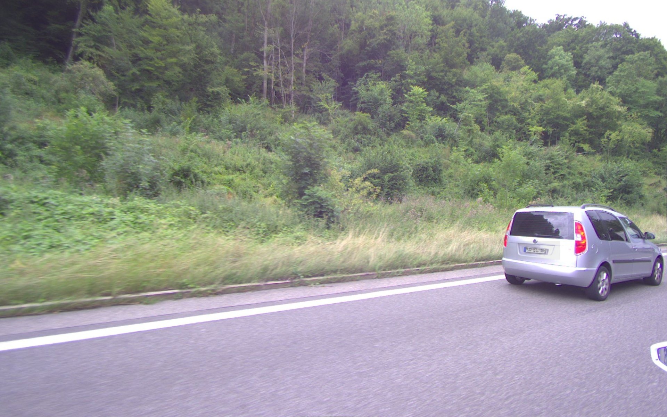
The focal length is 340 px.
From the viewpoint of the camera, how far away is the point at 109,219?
8418mm

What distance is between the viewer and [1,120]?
736 inches

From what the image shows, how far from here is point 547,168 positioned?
136ft

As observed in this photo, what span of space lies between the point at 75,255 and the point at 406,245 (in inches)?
278

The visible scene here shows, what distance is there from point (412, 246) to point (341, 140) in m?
37.1

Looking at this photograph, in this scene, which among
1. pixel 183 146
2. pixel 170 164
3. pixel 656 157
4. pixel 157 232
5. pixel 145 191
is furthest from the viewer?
pixel 656 157

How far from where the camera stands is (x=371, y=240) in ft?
29.9

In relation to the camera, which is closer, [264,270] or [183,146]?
[264,270]

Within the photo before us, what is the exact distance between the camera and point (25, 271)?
5283 mm

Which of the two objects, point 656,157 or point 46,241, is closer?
point 46,241

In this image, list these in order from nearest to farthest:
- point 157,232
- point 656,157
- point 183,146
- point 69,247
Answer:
point 69,247 < point 157,232 < point 183,146 < point 656,157

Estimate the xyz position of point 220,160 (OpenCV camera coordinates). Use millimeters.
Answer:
(-8267, -3479, 24458)

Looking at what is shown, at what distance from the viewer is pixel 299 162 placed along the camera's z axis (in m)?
12.3

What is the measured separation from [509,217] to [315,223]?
20.3ft

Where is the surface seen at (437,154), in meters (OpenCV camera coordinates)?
(11.70, -6.29, 39.59)

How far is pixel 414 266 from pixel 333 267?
87.6 inches

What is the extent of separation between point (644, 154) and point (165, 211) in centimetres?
8317

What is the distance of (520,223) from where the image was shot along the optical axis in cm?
550

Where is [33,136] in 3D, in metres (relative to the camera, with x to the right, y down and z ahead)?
(-17.50, -4.12, 19.77)

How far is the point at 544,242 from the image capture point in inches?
204

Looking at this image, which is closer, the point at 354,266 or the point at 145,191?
the point at 354,266

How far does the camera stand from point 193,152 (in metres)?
24.1

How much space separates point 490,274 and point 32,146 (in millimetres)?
24428
